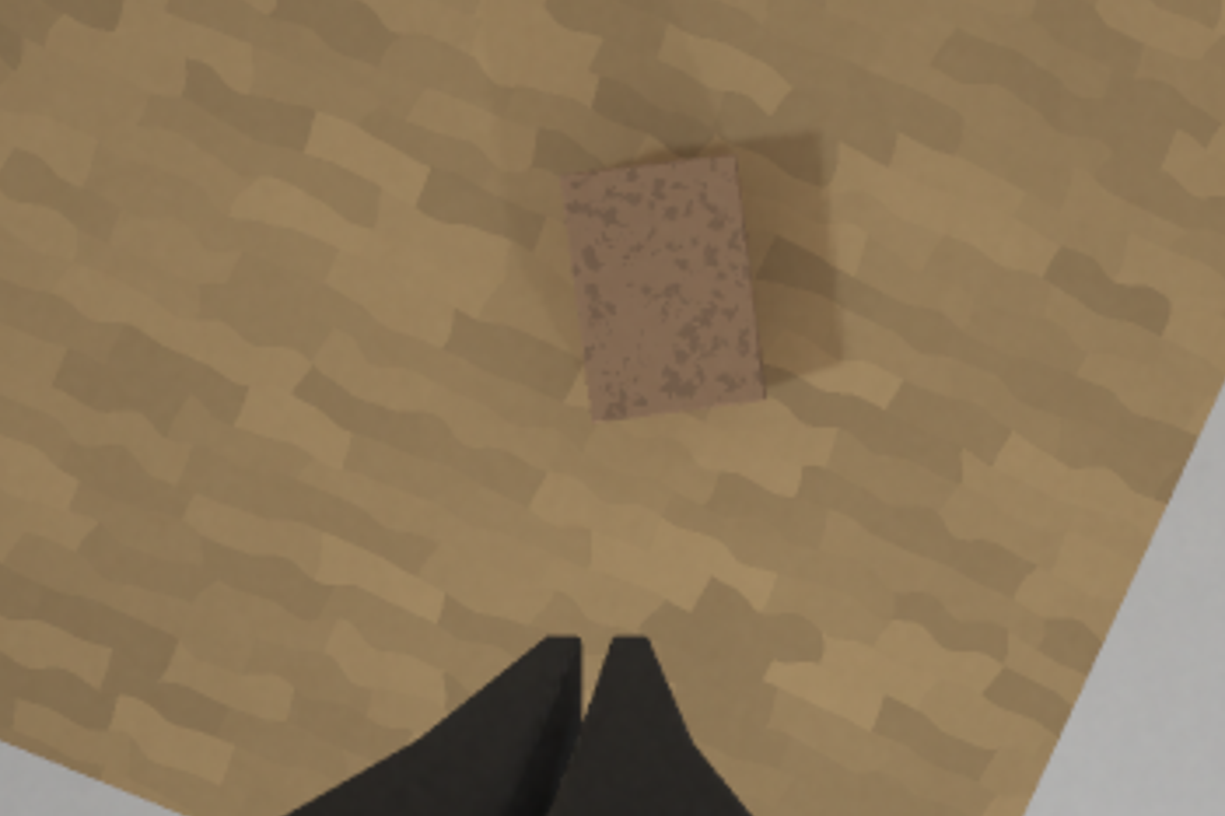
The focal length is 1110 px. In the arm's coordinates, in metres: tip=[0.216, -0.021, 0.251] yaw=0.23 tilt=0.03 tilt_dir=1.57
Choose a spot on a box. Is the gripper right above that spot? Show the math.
Box: at (663, 288)
Going straight down, the gripper lands at: (672, 419)
Gap right in the picture ~ -0.001 m
Gap up in the picture ~ 0.040 m
Picture right, in the arm's axes = (cos(yaw), sin(yaw)) = (cos(0.23), sin(0.23)) = (0.974, 0.228)
Picture up, in the arm's axes = (-sin(yaw), cos(yaw)) = (-0.228, 0.974)
Move = gap right * picture right + gap up * picture up = -0.001 * (0.974, 0.228) + 0.040 * (-0.228, 0.974) = (-0.010, 0.039) m
Goal = tip + move = (0.216, -0.021) + (-0.010, 0.039) = (0.206, 0.018) m
Length of the move = sqrt((-0.010)**2 + 0.039**2) = 0.040 m
Lined up (within 0.02 m)? 0.040 >= 0.02, so no
